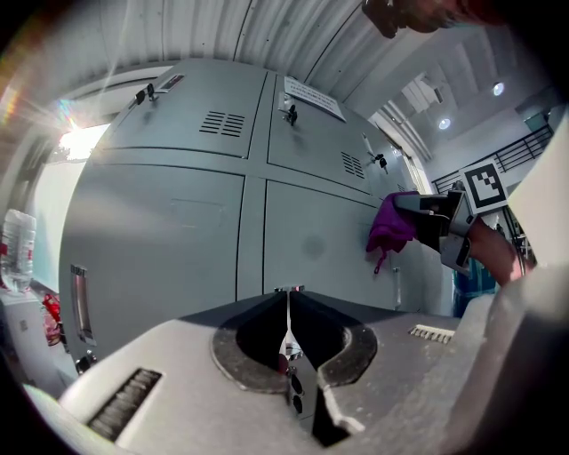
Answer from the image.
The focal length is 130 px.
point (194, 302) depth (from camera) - 4.7in
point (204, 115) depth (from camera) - 6.7in
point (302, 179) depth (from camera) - 8.4in
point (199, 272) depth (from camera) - 5.1in
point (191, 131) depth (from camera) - 6.2in
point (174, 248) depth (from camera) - 4.9in
